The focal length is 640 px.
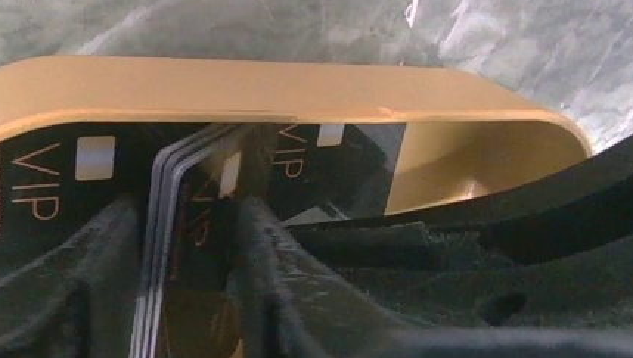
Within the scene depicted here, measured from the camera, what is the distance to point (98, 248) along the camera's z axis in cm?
10.2

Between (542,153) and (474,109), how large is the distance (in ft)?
0.170

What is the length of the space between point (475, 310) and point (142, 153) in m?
0.075

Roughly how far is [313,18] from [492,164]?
85 millimetres

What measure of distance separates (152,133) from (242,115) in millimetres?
22

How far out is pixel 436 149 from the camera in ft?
0.719

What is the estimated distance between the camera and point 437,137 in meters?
0.217

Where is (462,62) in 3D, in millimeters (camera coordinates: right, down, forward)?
(46, -38, 213)

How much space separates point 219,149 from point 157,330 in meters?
0.044

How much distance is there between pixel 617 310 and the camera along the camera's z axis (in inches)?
4.17

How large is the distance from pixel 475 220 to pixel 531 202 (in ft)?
0.042

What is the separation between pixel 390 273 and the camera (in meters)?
0.149

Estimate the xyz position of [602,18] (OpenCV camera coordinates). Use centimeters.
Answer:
(9.8, -5.6, 23.4)

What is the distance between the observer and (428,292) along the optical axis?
0.138 meters

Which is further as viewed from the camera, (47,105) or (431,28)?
(431,28)

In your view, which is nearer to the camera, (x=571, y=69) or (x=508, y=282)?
(x=508, y=282)

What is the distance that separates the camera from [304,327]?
0.075 m

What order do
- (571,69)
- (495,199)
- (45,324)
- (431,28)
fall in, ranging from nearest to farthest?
(45,324) → (495,199) → (431,28) → (571,69)

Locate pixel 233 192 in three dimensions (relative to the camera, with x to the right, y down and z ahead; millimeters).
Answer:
(-20, 3, 151)

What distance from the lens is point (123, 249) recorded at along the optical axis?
112 mm

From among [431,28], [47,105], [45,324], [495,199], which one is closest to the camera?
[45,324]

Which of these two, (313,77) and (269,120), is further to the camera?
(313,77)

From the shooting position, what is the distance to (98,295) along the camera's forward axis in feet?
0.291
